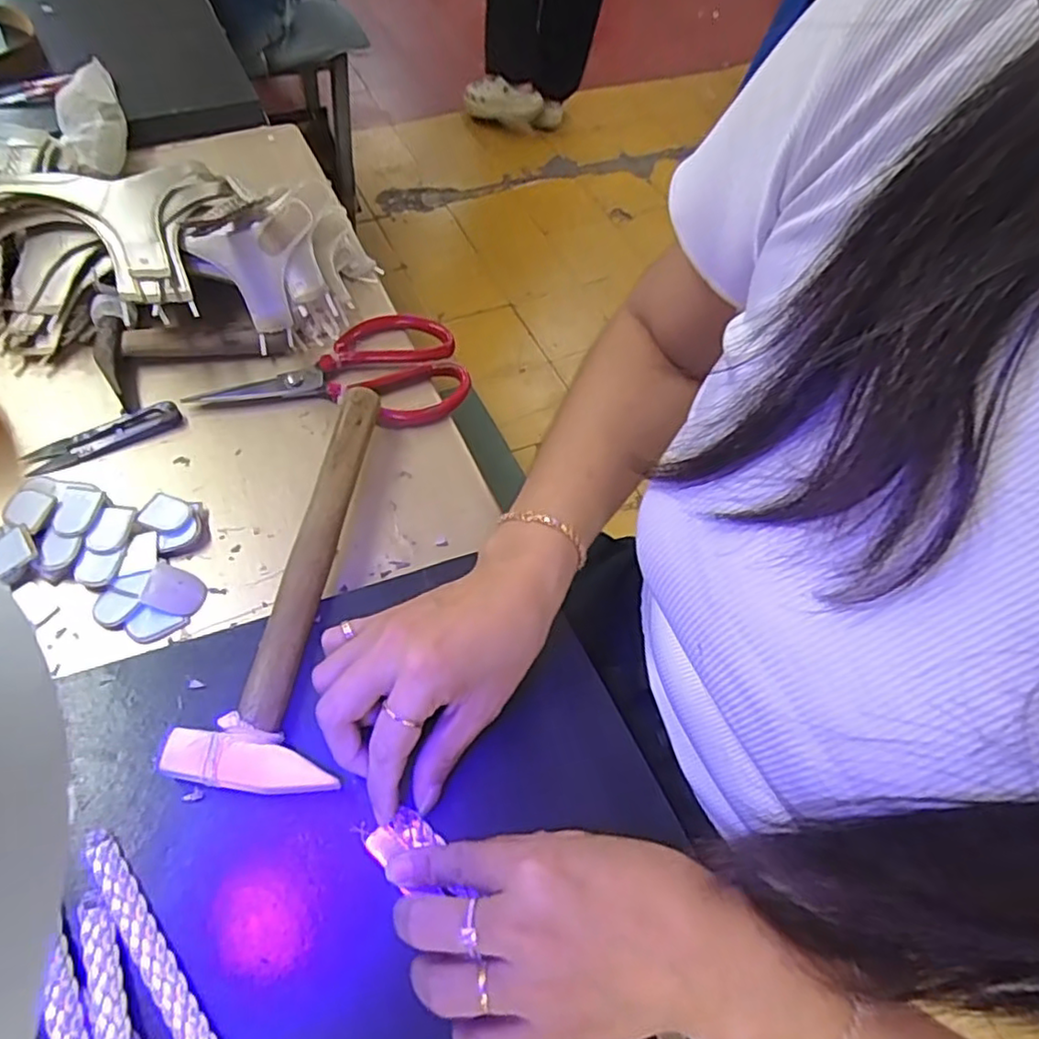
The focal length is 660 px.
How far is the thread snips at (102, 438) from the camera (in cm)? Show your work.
Edge pixels: (24, 468), (180, 410)
Actual span ≈ 11.2 cm
Span in the image = √((180 - 24)² + (468 - 410)²) = 166 px
Distance from the camera = focal length · actual span / span in the image = 660 · 11.2 / 166 = 44.5 cm
